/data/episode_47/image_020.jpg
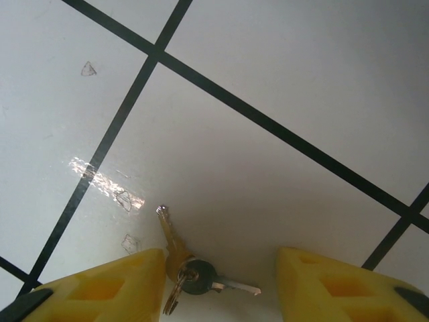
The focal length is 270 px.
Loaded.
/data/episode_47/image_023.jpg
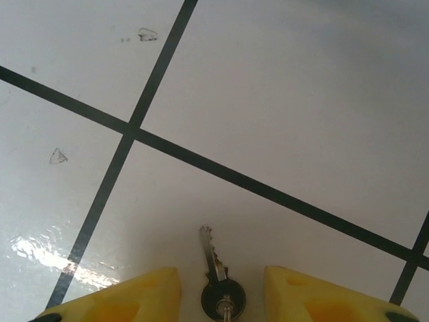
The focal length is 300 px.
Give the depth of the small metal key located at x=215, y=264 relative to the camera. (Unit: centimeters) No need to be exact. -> 9
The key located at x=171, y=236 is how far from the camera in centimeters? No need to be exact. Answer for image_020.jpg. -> 10
